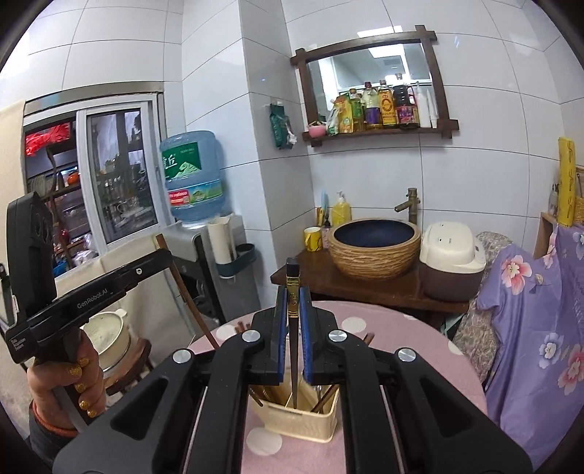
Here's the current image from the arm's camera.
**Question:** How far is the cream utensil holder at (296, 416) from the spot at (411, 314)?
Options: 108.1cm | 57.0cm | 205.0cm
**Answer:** 57.0cm

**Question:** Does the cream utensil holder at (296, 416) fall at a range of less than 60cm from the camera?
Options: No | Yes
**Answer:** Yes

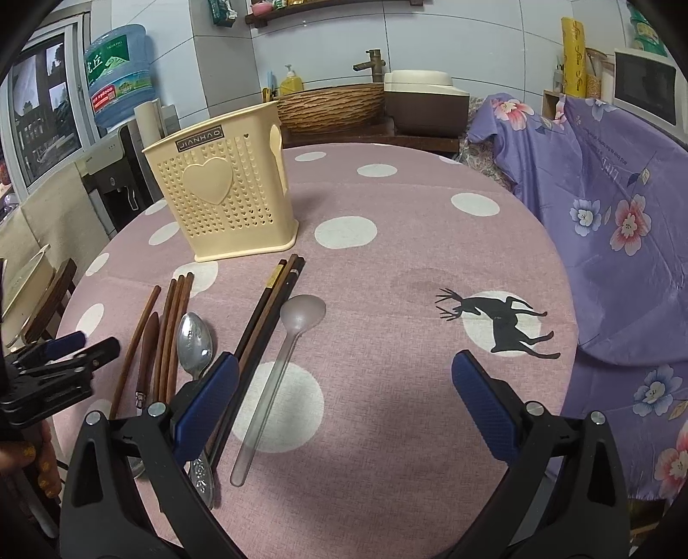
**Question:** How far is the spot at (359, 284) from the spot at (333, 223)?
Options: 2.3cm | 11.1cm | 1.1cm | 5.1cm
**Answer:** 11.1cm

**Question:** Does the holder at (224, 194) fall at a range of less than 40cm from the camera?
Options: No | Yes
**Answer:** Yes

